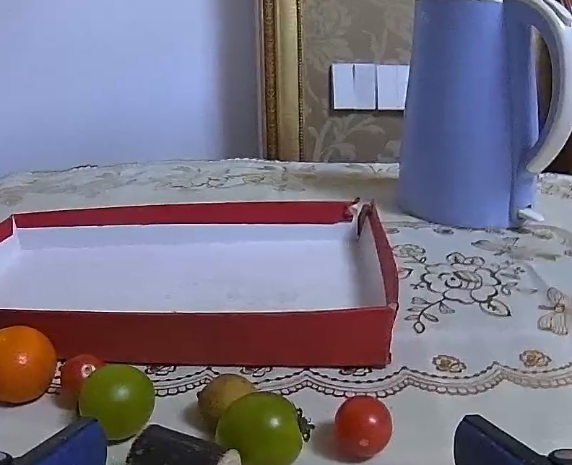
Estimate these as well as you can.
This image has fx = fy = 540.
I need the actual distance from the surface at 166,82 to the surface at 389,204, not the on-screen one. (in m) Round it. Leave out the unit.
0.65
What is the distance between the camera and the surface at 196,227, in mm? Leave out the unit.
444
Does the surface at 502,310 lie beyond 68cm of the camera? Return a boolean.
False
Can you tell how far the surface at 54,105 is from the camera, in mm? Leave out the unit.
1018
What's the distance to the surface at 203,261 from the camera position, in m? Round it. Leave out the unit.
0.41
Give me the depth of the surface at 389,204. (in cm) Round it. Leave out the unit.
57
